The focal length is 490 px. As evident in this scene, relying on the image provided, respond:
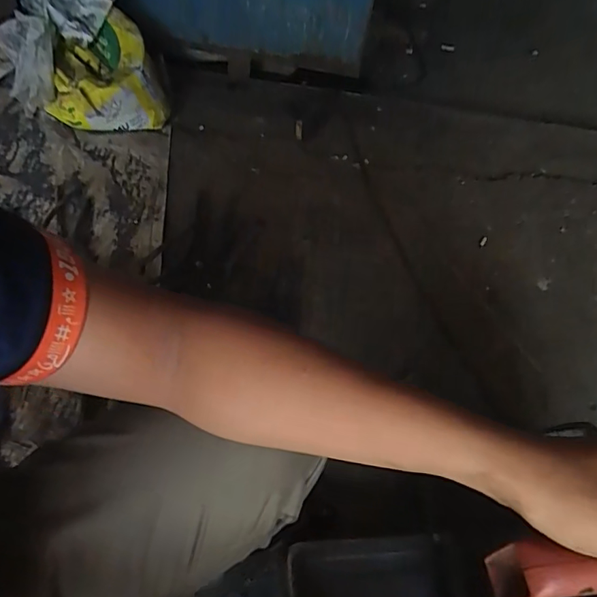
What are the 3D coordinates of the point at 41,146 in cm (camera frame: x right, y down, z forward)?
(-69.8, -40.6, 136.5)

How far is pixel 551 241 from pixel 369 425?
1.105m

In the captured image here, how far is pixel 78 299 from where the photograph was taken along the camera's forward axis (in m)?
0.272

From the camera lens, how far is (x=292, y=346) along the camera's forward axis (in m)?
0.299

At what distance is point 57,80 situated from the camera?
1390mm

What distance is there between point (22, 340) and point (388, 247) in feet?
3.247

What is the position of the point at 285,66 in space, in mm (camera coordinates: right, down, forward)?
(-42, -737, 1654)

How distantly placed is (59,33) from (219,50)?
48.9 cm

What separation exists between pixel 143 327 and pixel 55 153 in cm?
124.8

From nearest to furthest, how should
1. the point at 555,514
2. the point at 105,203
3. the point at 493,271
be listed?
1. the point at 555,514
2. the point at 493,271
3. the point at 105,203

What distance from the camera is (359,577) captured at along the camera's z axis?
2.129ft

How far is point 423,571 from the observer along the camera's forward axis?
0.646 m

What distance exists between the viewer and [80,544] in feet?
1.108

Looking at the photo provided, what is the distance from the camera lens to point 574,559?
264 mm

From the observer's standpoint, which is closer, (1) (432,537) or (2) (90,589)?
(2) (90,589)

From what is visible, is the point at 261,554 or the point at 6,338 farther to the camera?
the point at 261,554

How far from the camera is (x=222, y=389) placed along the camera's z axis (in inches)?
11.66

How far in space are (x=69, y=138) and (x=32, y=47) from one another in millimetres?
283

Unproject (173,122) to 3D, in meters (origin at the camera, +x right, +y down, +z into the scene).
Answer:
(-0.367, -0.506, 1.484)

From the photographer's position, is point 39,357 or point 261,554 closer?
point 39,357

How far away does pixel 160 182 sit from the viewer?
4.275 feet

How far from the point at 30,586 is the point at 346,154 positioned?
4.066ft

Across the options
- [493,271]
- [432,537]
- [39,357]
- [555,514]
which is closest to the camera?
[555,514]
